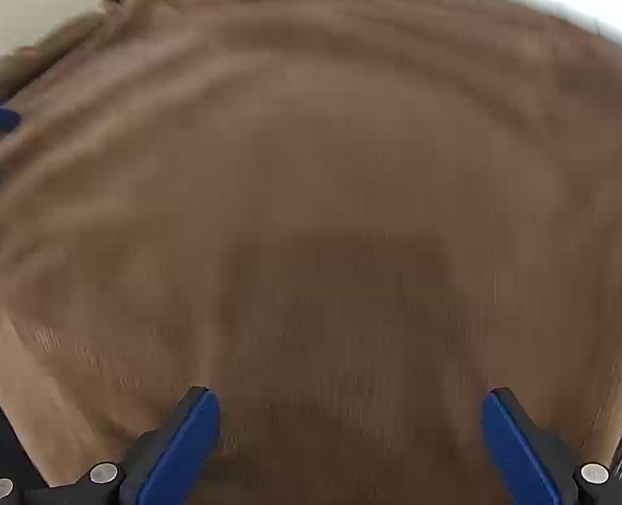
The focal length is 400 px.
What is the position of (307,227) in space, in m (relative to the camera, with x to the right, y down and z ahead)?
(-0.002, -0.013, 0.208)

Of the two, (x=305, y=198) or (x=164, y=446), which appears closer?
(x=164, y=446)

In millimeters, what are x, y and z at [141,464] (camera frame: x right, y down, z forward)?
(-39, 47, 74)

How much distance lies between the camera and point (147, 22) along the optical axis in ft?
1.23

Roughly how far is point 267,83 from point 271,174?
104 millimetres

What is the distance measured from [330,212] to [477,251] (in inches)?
3.16

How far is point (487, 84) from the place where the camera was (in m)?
0.28

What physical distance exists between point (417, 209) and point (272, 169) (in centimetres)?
8.8

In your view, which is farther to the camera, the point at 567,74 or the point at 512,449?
the point at 567,74

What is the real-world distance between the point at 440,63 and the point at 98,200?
0.918 feet

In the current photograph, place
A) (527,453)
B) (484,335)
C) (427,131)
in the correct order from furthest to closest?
(427,131), (484,335), (527,453)

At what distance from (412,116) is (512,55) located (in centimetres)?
16.1

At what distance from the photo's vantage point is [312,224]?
20.9cm

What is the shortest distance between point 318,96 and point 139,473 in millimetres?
264

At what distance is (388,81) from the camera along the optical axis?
11.17 inches

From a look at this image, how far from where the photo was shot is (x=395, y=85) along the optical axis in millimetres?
280

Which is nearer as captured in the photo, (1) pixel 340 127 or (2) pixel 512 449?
(2) pixel 512 449

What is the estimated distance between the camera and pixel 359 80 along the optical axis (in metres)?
0.29

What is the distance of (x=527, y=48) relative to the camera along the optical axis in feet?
1.06

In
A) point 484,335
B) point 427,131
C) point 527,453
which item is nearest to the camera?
point 527,453

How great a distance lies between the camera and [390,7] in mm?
373

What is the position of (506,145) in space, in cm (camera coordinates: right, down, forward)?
(13.0, -7.4, 23.9)

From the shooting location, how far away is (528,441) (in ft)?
0.25
